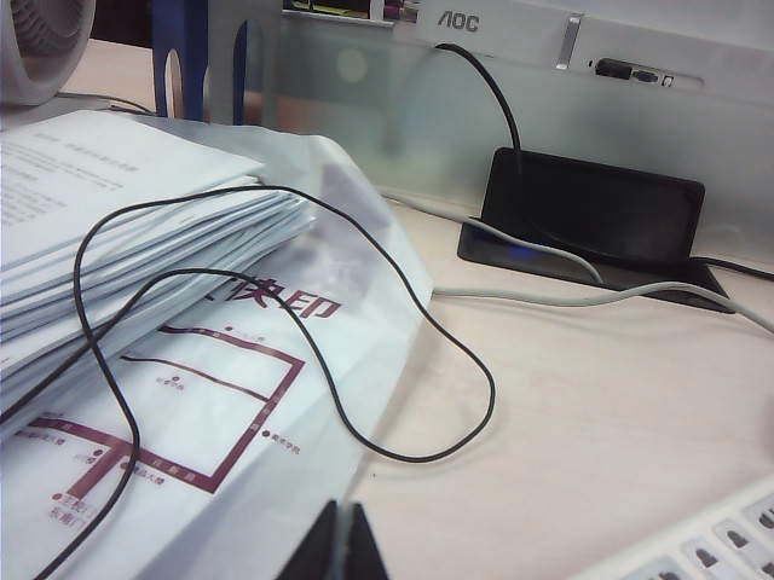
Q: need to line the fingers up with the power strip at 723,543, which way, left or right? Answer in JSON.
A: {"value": "right"}
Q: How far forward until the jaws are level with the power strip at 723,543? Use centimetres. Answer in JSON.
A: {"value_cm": 9.5}
